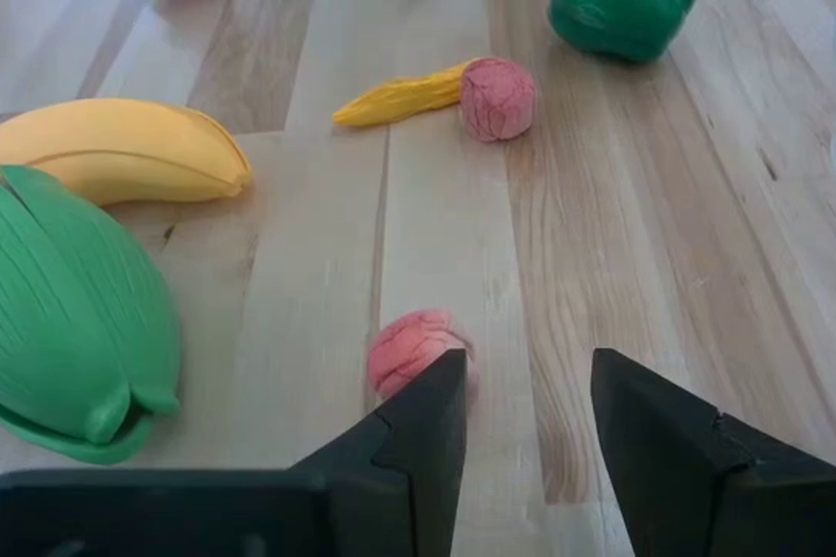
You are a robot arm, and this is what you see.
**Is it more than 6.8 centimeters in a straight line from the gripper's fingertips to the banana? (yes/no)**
yes

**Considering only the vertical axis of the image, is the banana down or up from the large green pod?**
up

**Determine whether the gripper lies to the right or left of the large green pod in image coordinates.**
right

